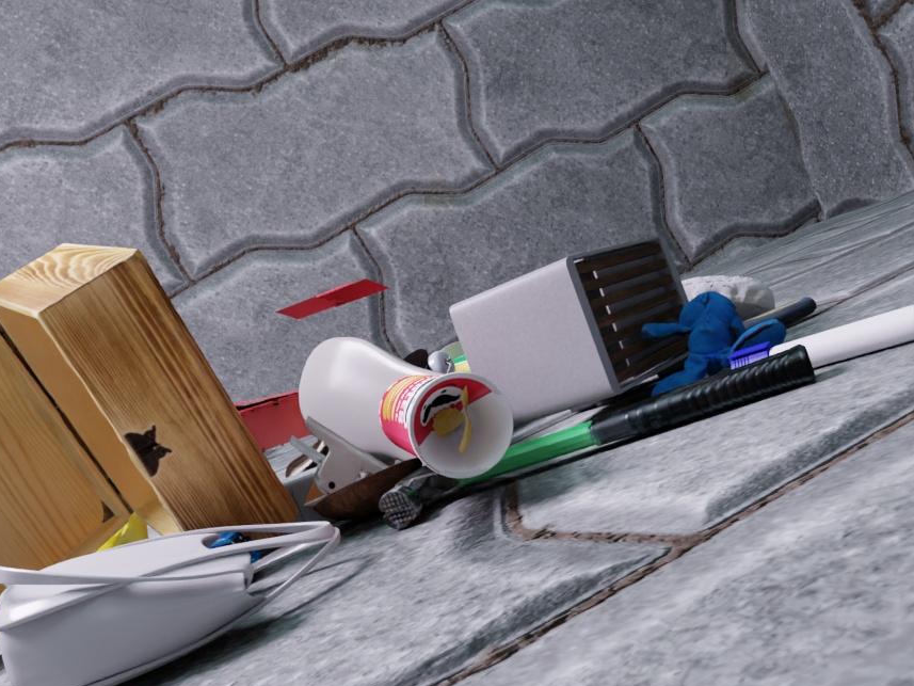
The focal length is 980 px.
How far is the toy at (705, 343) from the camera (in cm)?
82.4
